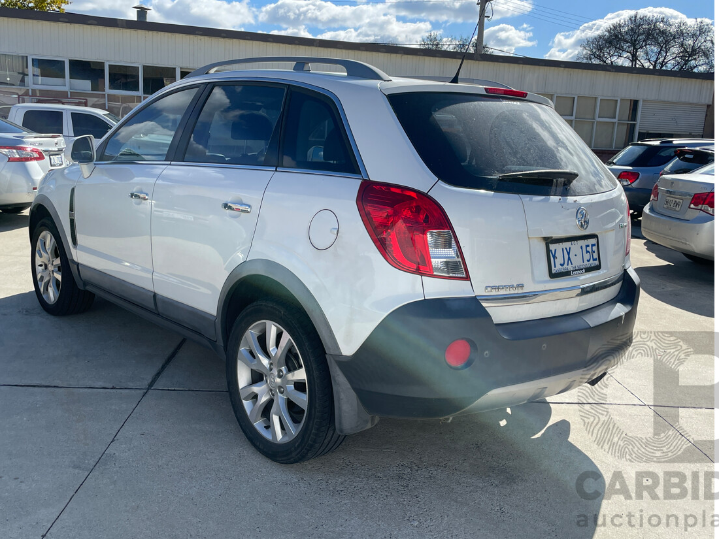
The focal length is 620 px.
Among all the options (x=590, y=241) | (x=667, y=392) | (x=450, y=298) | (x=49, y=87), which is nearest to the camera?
(x=450, y=298)

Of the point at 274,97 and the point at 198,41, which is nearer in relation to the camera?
the point at 274,97

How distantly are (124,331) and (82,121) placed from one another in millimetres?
8334

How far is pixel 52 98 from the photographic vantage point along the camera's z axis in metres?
16.2

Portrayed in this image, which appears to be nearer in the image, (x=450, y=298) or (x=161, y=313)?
(x=450, y=298)

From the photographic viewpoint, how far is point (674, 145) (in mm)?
10782

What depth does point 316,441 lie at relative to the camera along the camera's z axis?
8.95 ft

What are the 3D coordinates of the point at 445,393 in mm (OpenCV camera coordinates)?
(333, 482, 2426)

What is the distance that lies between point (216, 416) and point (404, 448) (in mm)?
1048

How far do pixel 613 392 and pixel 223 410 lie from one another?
2405 mm

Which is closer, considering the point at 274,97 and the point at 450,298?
the point at 450,298

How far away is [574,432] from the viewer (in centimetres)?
340

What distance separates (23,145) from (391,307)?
8.24m

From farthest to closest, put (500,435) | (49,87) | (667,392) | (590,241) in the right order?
(49,87)
(667,392)
(500,435)
(590,241)

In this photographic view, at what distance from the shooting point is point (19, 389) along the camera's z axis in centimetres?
362

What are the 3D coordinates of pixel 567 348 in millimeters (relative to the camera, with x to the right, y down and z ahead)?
(869, 331, 2624)

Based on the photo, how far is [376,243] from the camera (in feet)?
7.89

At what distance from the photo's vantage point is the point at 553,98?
2142 cm

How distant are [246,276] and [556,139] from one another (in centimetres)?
161

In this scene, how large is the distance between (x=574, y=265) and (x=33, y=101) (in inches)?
663

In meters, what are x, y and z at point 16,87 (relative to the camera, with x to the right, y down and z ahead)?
(-8.85, -4.70, 16.03)

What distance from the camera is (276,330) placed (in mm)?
2868

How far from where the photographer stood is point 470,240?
2.41 m
